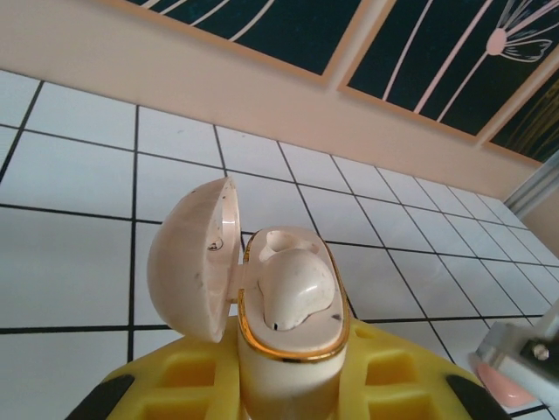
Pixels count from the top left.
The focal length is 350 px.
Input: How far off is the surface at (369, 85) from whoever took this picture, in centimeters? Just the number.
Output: 49.8
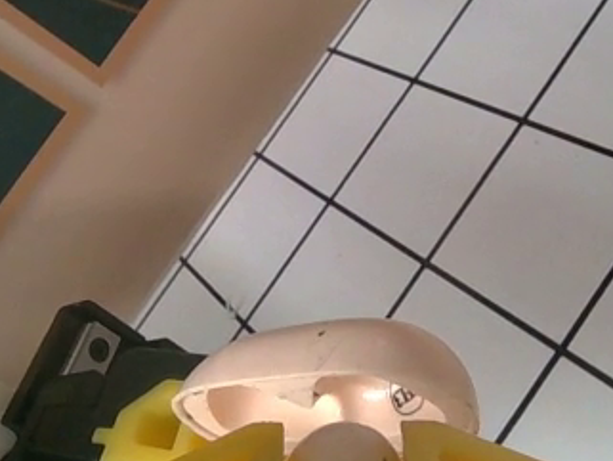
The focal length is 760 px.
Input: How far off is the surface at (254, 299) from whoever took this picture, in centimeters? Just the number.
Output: 51.7
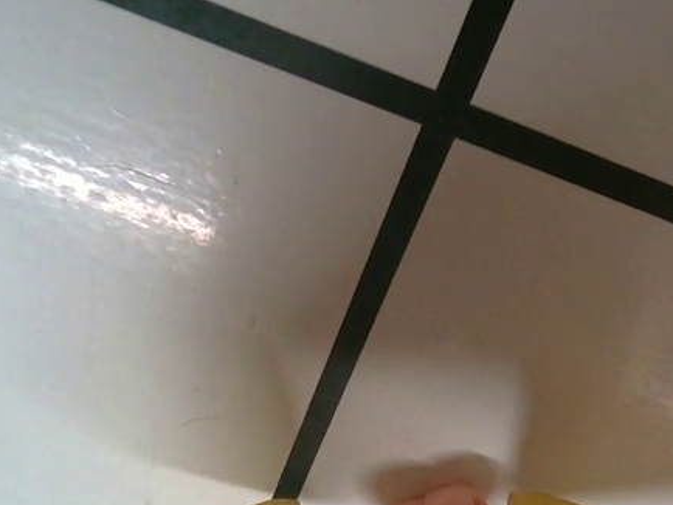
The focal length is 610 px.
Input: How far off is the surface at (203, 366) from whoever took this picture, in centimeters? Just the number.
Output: 8.9
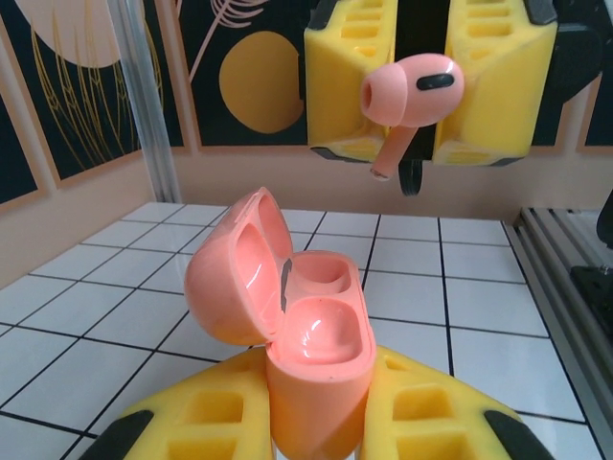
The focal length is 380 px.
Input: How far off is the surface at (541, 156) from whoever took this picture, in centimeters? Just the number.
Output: 63.4
